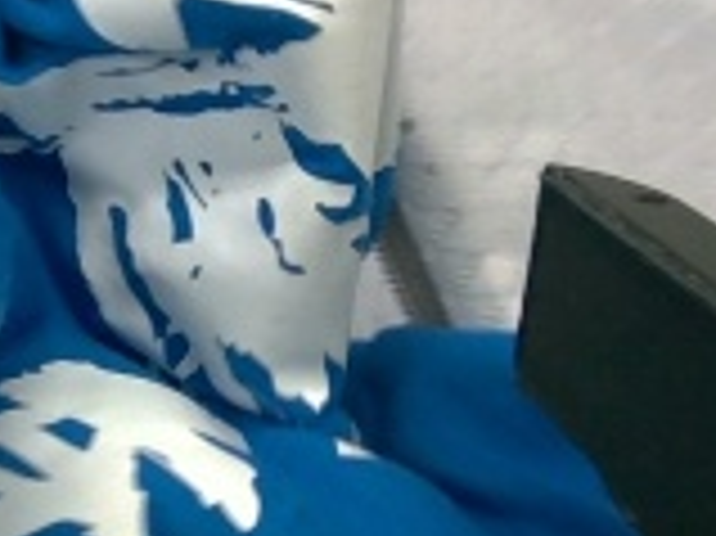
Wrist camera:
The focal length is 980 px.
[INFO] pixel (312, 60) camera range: 9.7 cm.
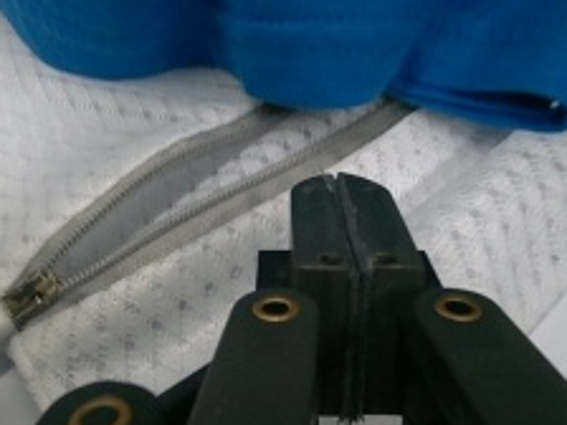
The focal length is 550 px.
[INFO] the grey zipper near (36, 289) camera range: 11.4 cm.
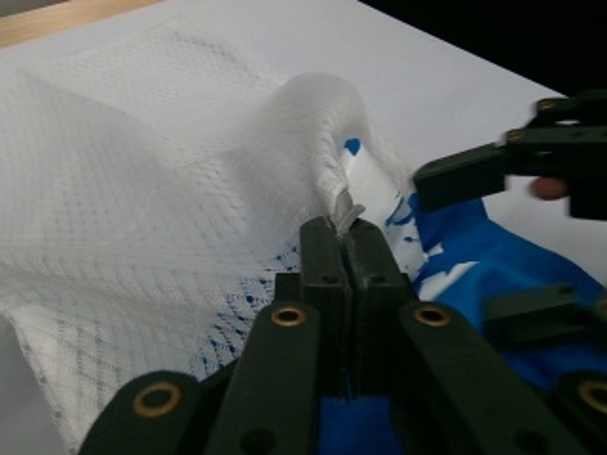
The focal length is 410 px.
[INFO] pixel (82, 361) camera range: 14.3 cm.
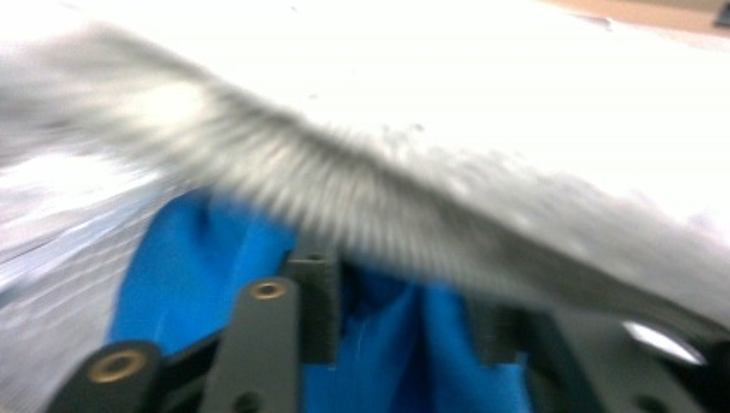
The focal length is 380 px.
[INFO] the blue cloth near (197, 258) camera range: 13.5 cm.
